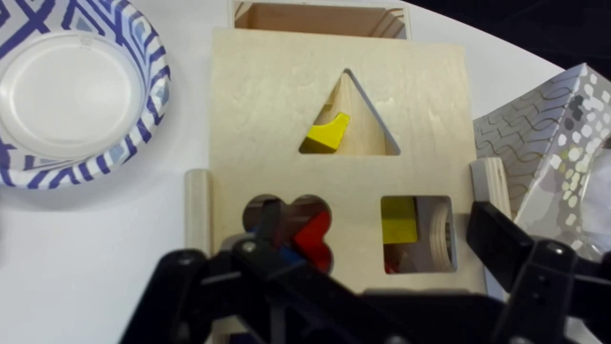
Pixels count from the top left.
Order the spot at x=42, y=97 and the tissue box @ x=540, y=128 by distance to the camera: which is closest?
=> The tissue box @ x=540, y=128.
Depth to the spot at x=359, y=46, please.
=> 6.9 inches.
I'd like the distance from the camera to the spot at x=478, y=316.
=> 3.4 inches.
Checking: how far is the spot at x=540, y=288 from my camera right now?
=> 3.5 inches.
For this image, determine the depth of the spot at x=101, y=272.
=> 9.6 inches.
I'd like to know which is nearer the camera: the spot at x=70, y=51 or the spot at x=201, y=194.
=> The spot at x=201, y=194.
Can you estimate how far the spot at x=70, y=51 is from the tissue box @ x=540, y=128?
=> 12.7 inches.
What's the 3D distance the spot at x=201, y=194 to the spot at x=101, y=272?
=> 6.2 inches.
